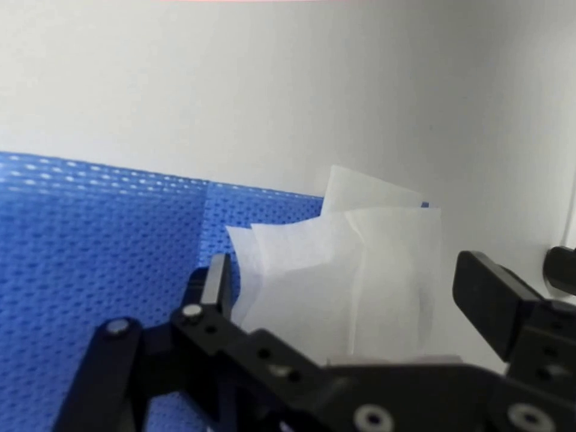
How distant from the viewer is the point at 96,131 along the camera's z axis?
0.443 feet

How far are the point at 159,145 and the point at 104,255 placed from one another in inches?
1.77

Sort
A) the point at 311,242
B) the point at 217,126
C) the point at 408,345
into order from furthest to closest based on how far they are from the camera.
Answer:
the point at 408,345, the point at 311,242, the point at 217,126

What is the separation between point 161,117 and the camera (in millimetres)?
150

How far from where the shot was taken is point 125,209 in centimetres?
14.4

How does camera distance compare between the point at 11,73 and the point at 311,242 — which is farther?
the point at 311,242

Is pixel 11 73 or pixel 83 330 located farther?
pixel 83 330

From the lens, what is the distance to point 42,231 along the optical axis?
124mm

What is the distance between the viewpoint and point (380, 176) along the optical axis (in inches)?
9.52

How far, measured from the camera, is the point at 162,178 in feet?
0.500

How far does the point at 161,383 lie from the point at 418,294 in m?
0.201

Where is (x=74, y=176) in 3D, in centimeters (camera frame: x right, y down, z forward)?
(-7.0, -1.3, 13.0)

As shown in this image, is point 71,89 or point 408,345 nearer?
point 71,89

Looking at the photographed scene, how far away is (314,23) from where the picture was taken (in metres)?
0.192

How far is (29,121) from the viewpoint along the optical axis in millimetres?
121

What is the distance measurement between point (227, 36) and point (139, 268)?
9.8 cm

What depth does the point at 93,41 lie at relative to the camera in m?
0.130

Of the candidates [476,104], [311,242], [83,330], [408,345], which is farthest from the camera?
[476,104]

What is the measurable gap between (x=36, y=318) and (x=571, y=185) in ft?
1.700

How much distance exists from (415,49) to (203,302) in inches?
7.99

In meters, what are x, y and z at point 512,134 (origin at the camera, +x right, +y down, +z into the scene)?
(0.181, -0.067, 0.347)

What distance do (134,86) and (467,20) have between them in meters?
0.235

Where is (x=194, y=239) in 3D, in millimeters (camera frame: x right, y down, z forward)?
(-38, 10, 167)
